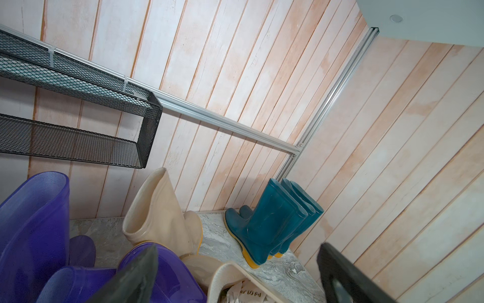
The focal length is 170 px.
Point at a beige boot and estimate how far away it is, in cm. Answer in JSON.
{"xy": [155, 220], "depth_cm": 30.0}
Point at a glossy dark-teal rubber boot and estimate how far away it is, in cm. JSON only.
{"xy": [278, 216], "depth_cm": 55.3}
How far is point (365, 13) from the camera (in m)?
0.660
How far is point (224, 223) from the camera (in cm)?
70.0
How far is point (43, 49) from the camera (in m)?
0.288
